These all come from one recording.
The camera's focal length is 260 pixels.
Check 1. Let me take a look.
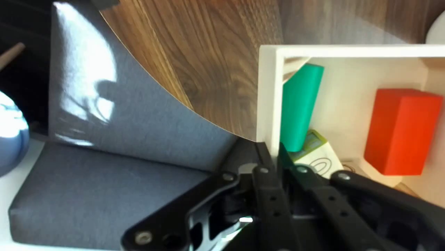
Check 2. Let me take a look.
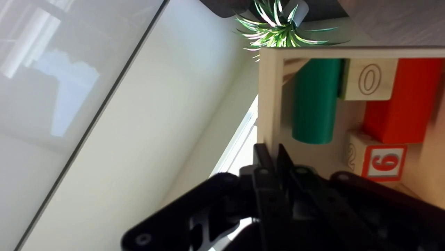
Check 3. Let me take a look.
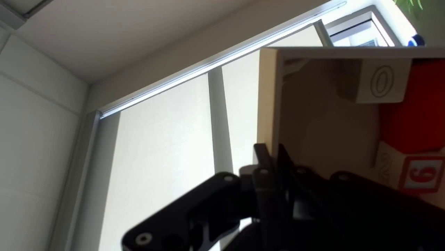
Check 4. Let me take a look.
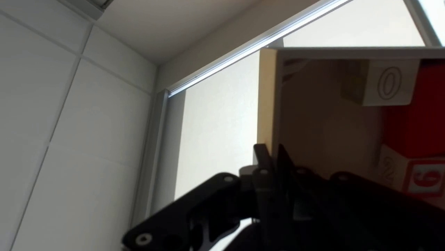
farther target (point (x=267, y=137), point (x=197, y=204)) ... Point (x=267, y=137).
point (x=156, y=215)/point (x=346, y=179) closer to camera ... Point (x=156, y=215).
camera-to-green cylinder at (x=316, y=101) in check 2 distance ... 7.0 in.
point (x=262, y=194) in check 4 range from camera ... 4.0 in.
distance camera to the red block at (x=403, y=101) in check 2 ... 7.3 in.
